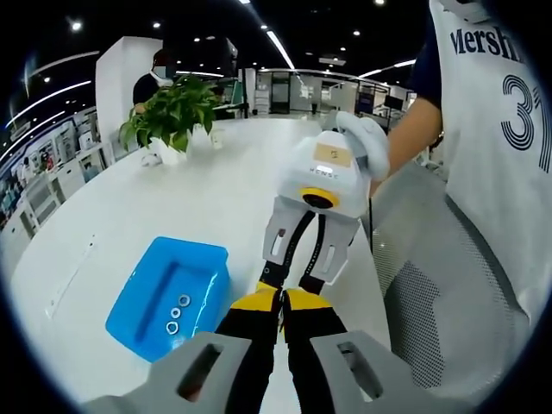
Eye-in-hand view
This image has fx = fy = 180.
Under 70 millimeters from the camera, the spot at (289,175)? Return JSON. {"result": false}
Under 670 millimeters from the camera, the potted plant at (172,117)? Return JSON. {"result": true}
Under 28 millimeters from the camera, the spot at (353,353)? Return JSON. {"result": false}
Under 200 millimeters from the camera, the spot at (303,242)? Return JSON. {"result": false}
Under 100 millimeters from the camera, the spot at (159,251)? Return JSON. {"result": false}
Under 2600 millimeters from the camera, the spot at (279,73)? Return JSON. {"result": false}
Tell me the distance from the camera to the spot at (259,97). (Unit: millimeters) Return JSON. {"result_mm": 5612}
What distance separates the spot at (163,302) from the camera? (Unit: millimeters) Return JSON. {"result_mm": 190}
